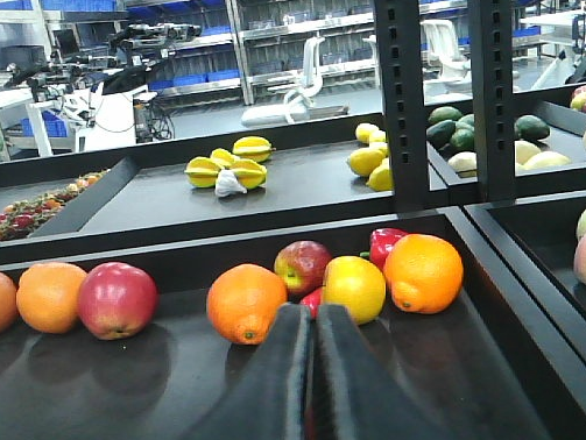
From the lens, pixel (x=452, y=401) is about 54.3 centimeters away.
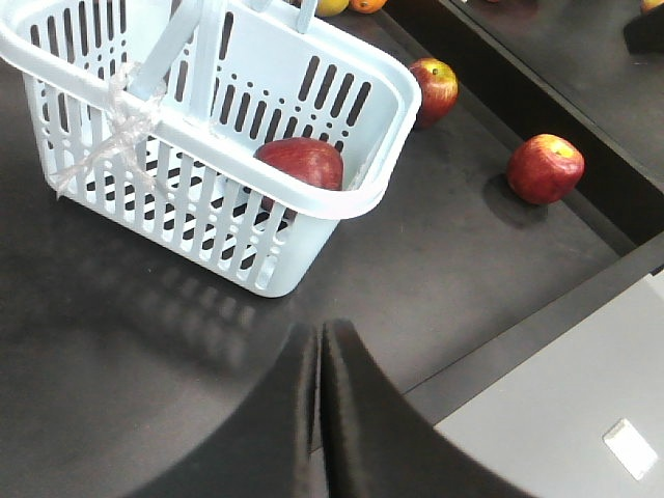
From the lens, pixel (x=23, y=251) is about 37.7 centimeters away.
